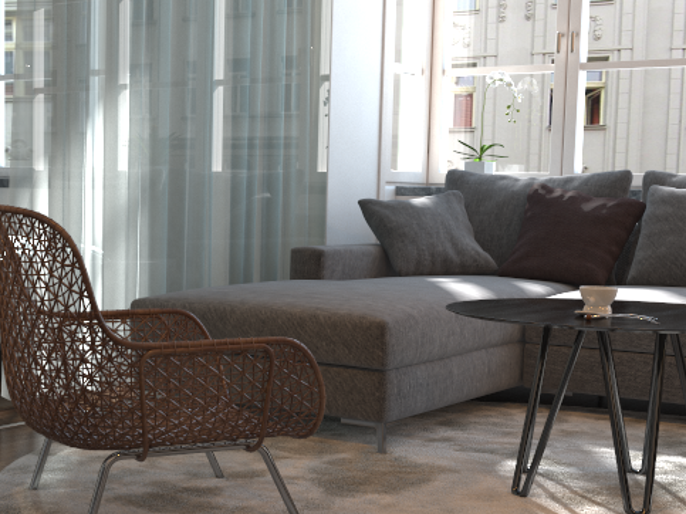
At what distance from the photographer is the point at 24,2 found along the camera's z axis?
3903mm

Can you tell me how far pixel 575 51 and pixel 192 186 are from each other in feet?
7.07

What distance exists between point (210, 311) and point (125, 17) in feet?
3.66

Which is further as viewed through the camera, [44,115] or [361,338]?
[44,115]

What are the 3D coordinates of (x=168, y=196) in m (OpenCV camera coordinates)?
(-0.64, -0.22, 4.57)

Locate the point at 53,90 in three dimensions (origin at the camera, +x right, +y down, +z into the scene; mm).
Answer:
(-934, -539, 4026)

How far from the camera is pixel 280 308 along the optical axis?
151 inches

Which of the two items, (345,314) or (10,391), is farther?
(345,314)

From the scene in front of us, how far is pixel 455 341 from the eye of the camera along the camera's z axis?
4.01 meters

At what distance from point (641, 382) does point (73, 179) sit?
6.57ft

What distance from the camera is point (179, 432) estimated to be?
8.68 ft

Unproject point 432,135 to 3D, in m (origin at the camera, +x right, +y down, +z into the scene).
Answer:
(0.44, -0.60, 6.32)

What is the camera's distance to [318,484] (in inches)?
126

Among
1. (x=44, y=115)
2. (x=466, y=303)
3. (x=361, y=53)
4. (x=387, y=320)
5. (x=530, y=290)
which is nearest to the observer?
(x=466, y=303)

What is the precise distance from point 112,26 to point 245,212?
1025 millimetres

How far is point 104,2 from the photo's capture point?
423cm

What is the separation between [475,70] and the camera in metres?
6.21

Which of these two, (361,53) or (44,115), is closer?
(44,115)

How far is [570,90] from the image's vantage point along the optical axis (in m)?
5.96

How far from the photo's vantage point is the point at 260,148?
5069 millimetres

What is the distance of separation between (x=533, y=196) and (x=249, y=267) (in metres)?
1.22

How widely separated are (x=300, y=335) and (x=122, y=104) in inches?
45.1

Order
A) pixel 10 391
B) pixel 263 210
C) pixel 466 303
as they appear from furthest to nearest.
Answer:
pixel 263 210 → pixel 466 303 → pixel 10 391
